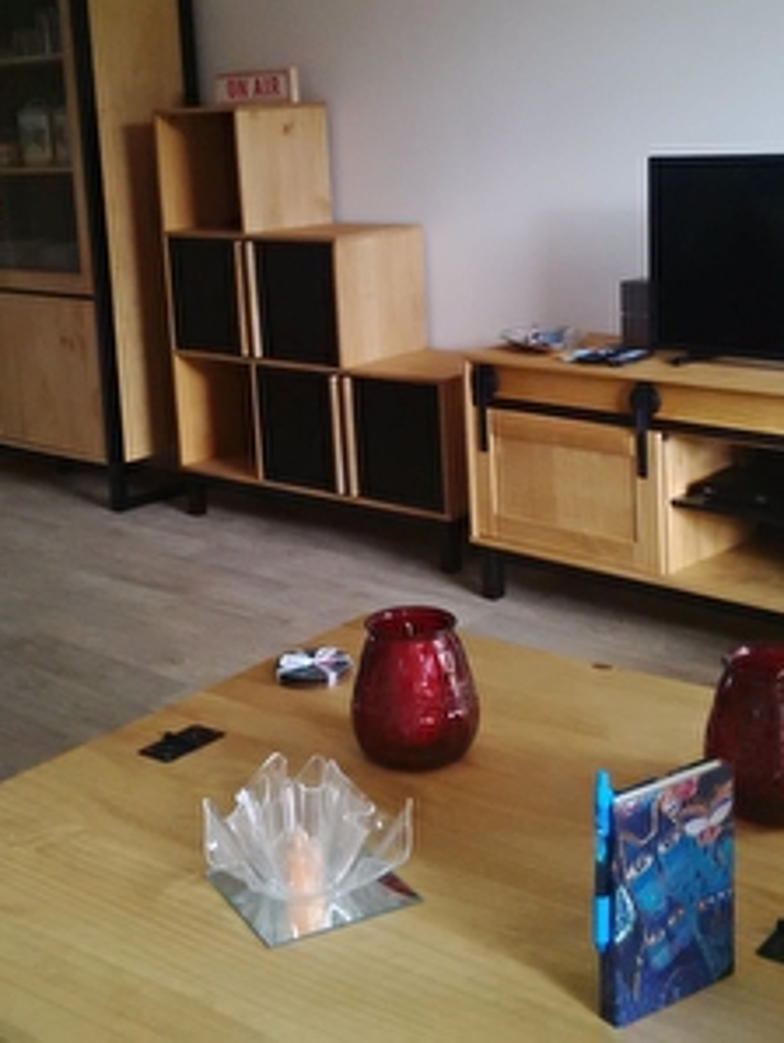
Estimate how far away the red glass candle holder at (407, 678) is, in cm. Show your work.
Endpoints: (415, 605), (415, 771)
True size: about 17.4 cm
Apparent size = 771 - 605 = 166 px
Focal length: about 1590 px
Depth = focal length * true size / apparent size = 1590 * 17.4 / 166 = 166.7 cm
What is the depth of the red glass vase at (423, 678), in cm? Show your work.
Endpoints: (415, 605), (415, 771)
True size: about 17.4 cm
Apparent size = 771 - 605 = 166 px
Depth = focal length * true size / apparent size = 1590 * 17.4 / 166 = 166.7 cm
